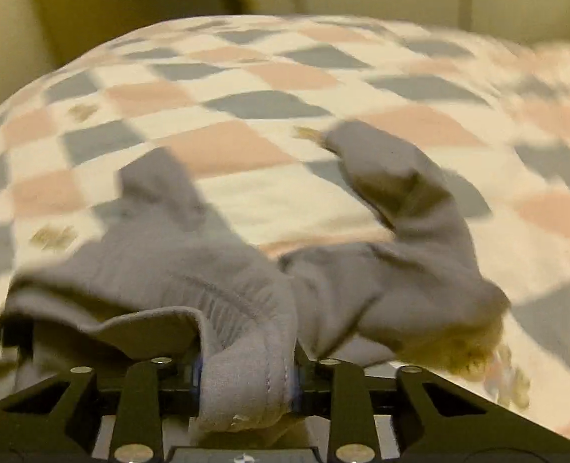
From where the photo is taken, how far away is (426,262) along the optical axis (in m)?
0.227

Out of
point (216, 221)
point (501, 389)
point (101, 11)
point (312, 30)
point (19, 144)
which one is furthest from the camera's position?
point (101, 11)

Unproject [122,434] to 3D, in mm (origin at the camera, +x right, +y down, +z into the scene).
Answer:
(-30, 38, 58)

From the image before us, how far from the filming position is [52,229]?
0.391m

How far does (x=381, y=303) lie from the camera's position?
0.755ft

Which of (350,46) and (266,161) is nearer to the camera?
(266,161)

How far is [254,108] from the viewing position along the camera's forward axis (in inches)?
20.87

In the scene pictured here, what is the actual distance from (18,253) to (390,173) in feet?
1.389

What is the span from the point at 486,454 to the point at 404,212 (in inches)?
11.09

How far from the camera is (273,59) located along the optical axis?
685mm

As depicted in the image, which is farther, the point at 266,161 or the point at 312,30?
the point at 312,30

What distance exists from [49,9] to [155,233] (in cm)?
189.3

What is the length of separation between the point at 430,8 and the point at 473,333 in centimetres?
173.5

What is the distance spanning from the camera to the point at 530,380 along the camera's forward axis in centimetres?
20.6

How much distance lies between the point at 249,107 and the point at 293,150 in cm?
14.6

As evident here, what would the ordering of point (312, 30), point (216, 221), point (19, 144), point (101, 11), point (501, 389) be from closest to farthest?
1. point (501, 389)
2. point (216, 221)
3. point (19, 144)
4. point (312, 30)
5. point (101, 11)

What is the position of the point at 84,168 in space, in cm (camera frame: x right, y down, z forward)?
(-28.6, -9.7, 47.8)

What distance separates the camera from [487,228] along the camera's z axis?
317 millimetres

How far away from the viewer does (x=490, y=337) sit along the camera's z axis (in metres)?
0.235

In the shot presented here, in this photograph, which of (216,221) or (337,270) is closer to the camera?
(337,270)

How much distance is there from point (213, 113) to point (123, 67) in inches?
14.14

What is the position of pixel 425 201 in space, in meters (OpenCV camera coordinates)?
(0.120, -0.028, 0.304)

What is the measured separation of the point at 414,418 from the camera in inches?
2.69
